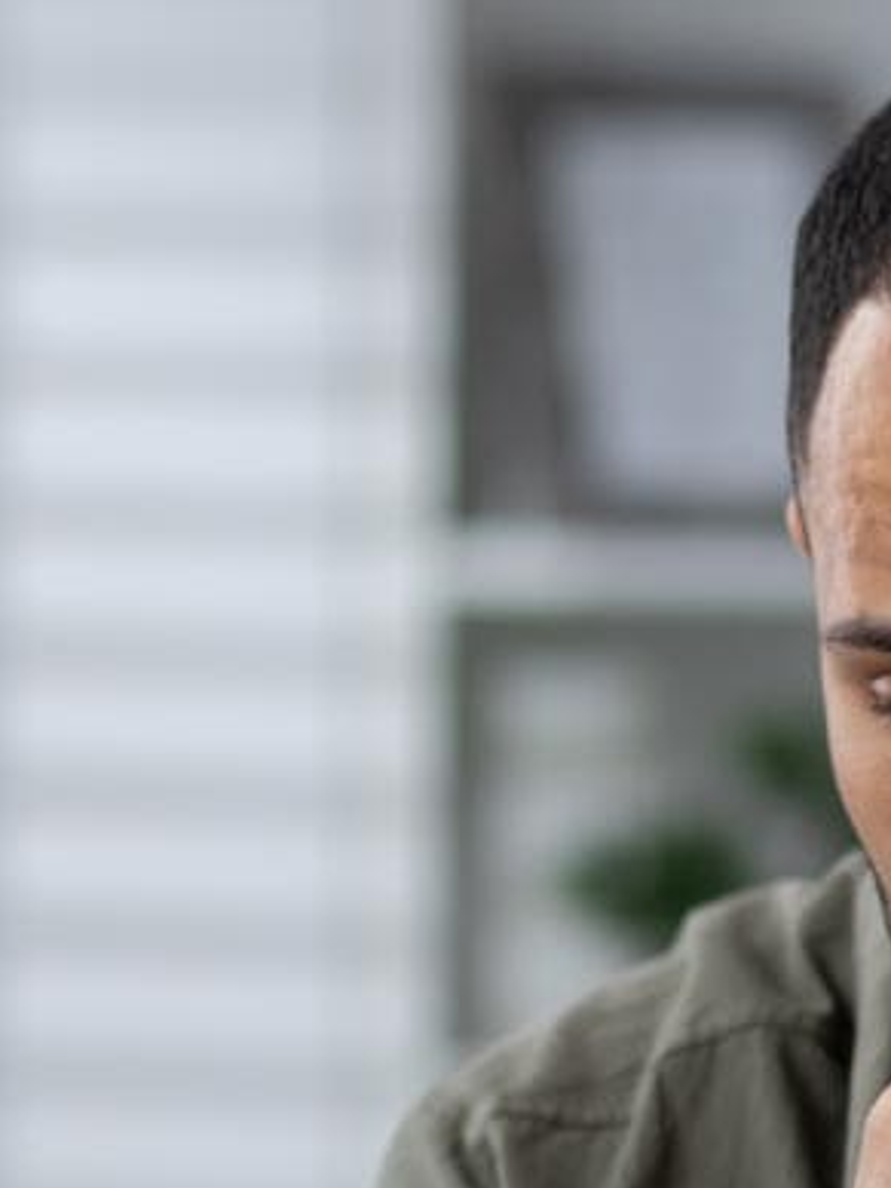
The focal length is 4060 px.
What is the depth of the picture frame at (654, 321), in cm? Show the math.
Edges: (666, 78), (666, 517)
Real size ~ 31.7 cm
Size in pixels = 517 - 78 = 439 px
Distance from the camera = focal length * real size / size in pixels = 4060 * 31.7 / 439 = 293.2 cm
